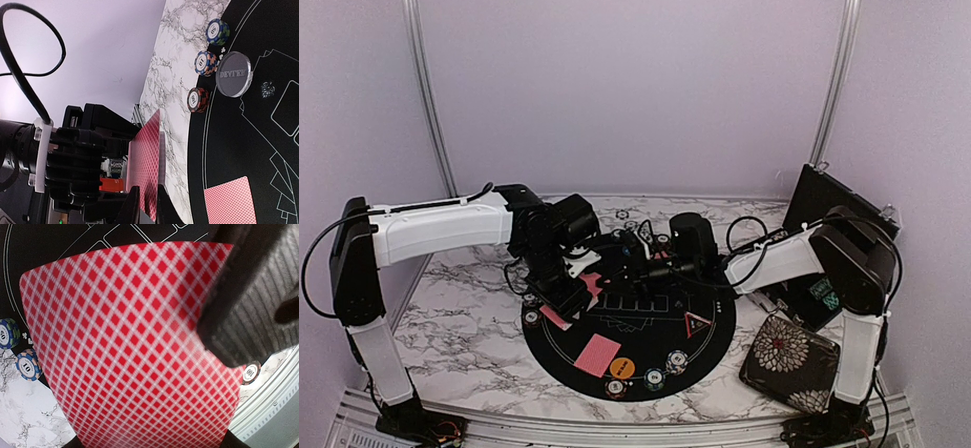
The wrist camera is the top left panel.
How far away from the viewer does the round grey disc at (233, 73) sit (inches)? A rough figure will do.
7in

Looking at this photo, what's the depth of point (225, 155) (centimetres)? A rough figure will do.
19cm

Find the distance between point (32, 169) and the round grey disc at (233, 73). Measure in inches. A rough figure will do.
10in

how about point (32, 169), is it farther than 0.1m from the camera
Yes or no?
yes

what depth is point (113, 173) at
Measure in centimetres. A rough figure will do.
93cm

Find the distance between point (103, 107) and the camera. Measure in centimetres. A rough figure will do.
15cm

